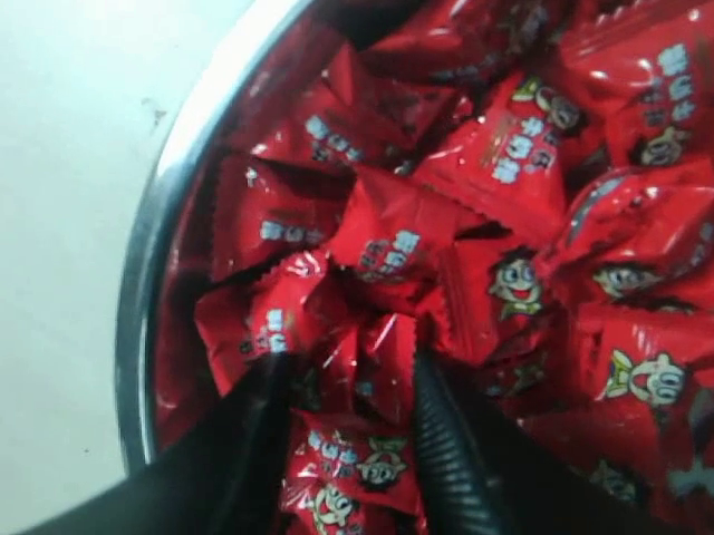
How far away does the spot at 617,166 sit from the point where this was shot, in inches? The spot at 617,166 sits about 4.3 inches away.
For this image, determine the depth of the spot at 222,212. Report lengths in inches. 4.6 inches, roughly.
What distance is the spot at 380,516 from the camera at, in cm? Close to 14.0 centimetres.
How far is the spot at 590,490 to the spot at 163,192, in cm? Best guess: 9.1 centimetres.
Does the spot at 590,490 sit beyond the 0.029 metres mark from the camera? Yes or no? Yes.
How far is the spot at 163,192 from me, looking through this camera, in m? About 0.112 metres from the camera.
